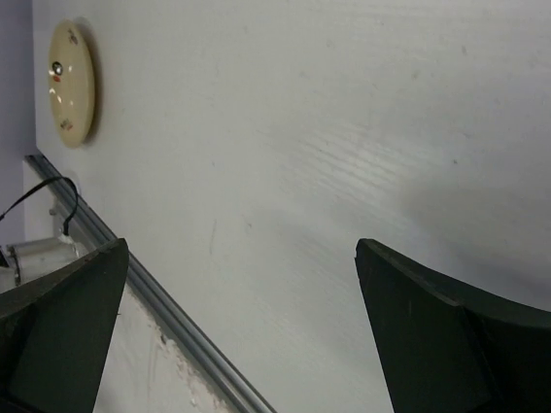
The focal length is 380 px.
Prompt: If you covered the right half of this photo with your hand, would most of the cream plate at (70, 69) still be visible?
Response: yes

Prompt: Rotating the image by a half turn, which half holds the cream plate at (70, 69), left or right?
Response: right

